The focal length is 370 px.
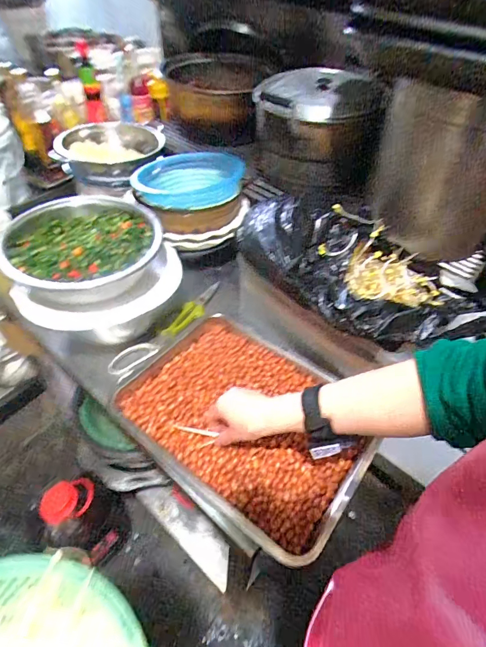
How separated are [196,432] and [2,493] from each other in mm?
1218

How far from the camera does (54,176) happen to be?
1136 mm

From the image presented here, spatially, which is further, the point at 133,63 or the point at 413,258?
the point at 133,63

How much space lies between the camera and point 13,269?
593 millimetres

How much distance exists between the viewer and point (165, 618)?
1087 millimetres

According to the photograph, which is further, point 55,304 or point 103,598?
point 55,304

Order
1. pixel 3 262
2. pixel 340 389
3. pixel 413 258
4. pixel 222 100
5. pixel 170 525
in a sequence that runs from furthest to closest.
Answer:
pixel 170 525 → pixel 222 100 → pixel 413 258 → pixel 3 262 → pixel 340 389

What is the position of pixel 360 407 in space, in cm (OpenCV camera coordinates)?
(13.9, 10.0, 44.0)

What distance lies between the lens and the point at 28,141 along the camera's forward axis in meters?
1.057

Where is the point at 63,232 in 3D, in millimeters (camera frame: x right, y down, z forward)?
(-342, -175, 711)

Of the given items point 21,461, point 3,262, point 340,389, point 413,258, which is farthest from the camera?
point 21,461

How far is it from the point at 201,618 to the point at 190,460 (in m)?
0.851

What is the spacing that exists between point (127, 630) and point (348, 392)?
0.321 m

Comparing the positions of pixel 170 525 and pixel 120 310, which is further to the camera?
pixel 170 525

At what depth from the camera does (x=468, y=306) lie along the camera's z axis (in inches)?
23.84

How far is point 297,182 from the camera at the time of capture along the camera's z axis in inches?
34.68

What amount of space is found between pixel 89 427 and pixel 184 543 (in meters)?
0.443

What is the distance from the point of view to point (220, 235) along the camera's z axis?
0.818 meters

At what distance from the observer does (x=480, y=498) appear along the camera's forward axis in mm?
217

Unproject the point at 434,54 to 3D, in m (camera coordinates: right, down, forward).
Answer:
(0.241, -0.339, 0.468)

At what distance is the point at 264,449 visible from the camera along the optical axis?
57.4 centimetres

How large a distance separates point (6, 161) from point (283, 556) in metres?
1.063

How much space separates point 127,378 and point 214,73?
1.115 meters
